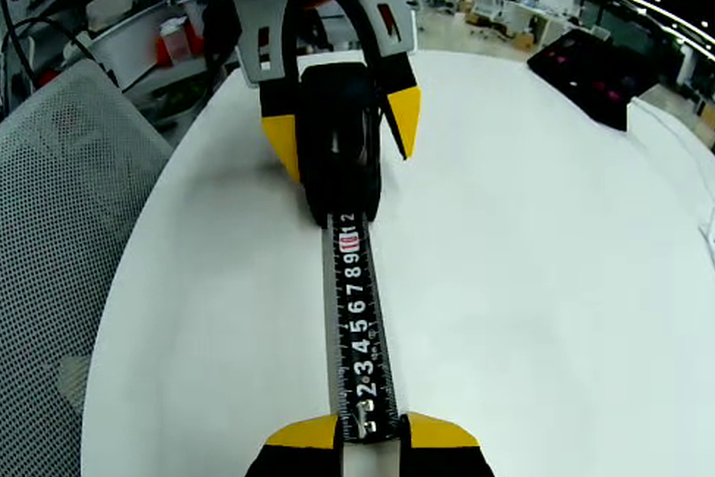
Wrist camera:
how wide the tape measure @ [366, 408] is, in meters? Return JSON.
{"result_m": 0.023}
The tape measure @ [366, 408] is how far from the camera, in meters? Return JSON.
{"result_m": 0.115}
